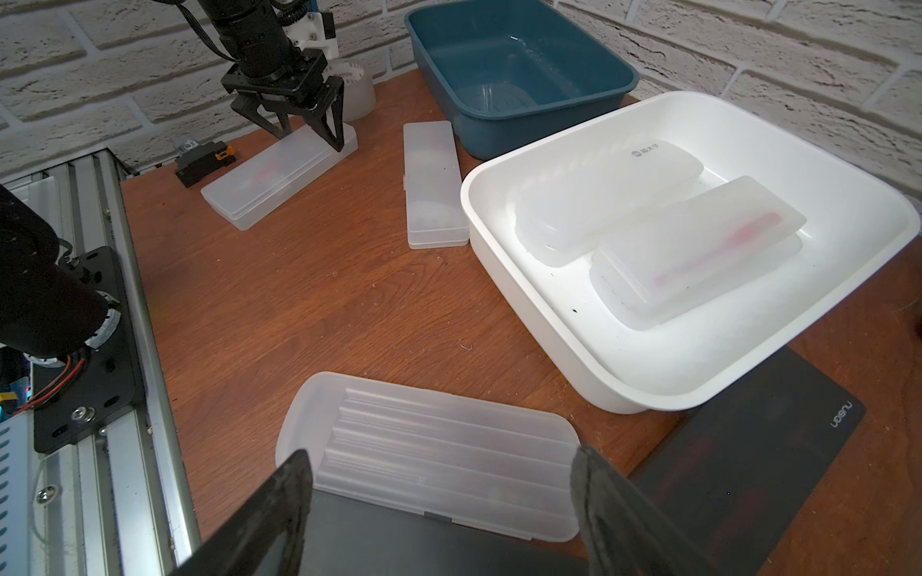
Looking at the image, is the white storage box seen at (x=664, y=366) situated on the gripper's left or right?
Right, that's it.
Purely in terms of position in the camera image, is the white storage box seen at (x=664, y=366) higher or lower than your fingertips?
The white storage box seen at (x=664, y=366) is higher in the camera image.
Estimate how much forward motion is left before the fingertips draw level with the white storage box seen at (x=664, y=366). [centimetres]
Looks like 15.6 centimetres.
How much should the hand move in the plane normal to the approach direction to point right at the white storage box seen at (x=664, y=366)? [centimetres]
Go 18.6 centimetres to the right and 9.5 centimetres down.
